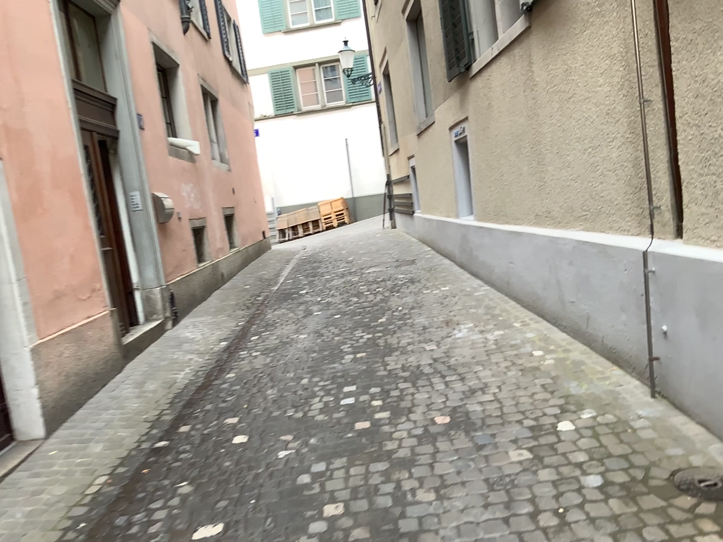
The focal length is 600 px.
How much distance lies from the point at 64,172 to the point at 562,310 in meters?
3.92

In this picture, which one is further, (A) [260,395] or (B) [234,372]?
(B) [234,372]

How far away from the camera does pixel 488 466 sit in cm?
277

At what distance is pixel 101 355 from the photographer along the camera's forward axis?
14.3 feet

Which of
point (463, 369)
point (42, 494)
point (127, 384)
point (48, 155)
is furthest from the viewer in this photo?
point (127, 384)

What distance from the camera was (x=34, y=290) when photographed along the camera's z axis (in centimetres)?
393

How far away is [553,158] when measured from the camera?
4.41m

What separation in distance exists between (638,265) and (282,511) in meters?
2.33

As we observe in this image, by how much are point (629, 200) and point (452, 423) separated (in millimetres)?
1621

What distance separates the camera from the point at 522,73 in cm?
457

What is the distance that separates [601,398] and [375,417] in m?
1.25

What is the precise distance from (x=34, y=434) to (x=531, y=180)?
4.01 metres

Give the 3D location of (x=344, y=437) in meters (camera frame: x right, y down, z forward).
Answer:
(-0.06, 0.92, 3.31)

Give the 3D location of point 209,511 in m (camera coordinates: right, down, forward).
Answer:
(-0.68, 1.11, 2.79)

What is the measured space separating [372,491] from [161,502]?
1.06 metres

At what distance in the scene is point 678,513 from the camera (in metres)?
2.24

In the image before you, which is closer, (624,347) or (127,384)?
(624,347)

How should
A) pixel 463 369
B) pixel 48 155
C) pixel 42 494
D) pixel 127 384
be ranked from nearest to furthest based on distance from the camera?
pixel 42 494 → pixel 463 369 → pixel 48 155 → pixel 127 384

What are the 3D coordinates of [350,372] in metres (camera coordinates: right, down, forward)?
(-0.04, 0.73, 4.35)

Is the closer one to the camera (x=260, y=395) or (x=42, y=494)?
(x=42, y=494)

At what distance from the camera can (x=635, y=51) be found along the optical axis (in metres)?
3.10

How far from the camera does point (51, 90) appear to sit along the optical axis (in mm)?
4371

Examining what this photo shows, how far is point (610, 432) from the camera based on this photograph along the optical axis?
2896 mm
